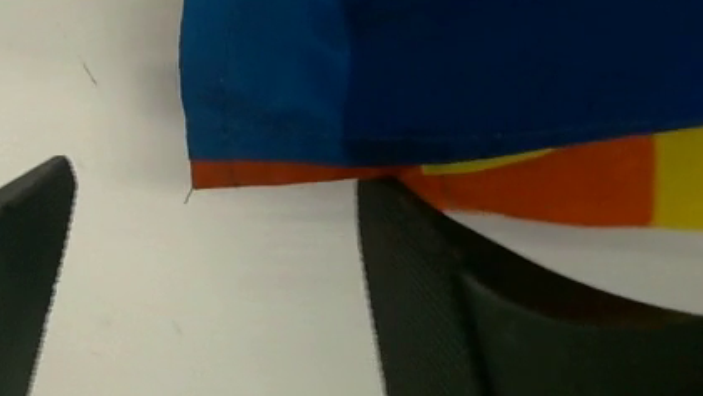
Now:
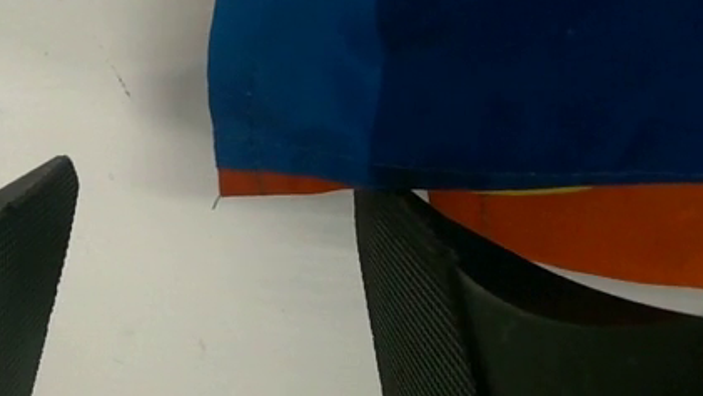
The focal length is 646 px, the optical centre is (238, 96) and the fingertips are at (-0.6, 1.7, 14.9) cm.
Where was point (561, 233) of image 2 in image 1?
[510, 188]
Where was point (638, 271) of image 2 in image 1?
[585, 217]
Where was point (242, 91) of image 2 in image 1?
[215, 79]
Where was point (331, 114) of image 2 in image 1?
[303, 97]
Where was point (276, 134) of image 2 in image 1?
[249, 119]
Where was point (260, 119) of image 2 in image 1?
[233, 105]
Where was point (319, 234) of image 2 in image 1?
[289, 214]
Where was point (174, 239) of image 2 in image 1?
[147, 231]
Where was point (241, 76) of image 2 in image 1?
[213, 65]
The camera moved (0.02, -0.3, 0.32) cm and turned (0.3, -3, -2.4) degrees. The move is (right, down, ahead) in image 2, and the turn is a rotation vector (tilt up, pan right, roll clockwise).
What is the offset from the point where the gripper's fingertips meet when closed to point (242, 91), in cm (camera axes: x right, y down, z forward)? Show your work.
In image 1: (215, 79)
Lens distortion: small
Without the rotation = (215, 79) rotated by (-0.3, 3, 2.4) degrees = (249, 82)
Shift in y = 82 − 91 = -9 px, too small to triangulate
Depth by eye ≈ 14.7 cm
Right of the camera = (x − centre x) × depth / focal length = (242 − 238) × 14.7 / 646 = 0.1 cm
Down from the camera = (y − centre y) × depth / focal length = (91 − 96) × 14.7 / 646 = -0.1 cm
Offset = (right, down, depth) − fingertips = (0.1, -0.1, 14.7) − (-0.6, 1.7, 14.9) = (0.7, -1.8, -0.2) cm
Would the fingertips close on that exact spot? maybe
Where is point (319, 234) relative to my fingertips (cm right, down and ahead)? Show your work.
In image 1: (289, 214)
Lens distortion: small
Without the rotation = (289, 214) rotated by (-0.3, 3, 2.4) degrees = (318, 221)
Shift in y = 221 − 234 = -13 px
Pixels from centre = 221 − 96 = 125 px
Depth = (focal length × move down − pixels from centre × move ahead) / shift = (646 × (-0.3) − 125 × 0.32) / (-13) = (-193.8 − 40) / (-13) = -233.8 / (-13) = 18.0 cm
Right of the camera = (x − centre x) × depth / focal length = (319 − 238) × 18.0 / 646 = 2.3 cm
Down from the camera = (y − centre y) × depth / focal length = (234 − 96) × 18.0 / 646 = 3.8 cm
Offset = (right, down, depth) − fingertips = (2.3, 3.8, 18.0) − (-0.6, 1.7, 14.9) = (2.9, 2.1, 3.1) cm
Would the fingertips close on that exact spot? no
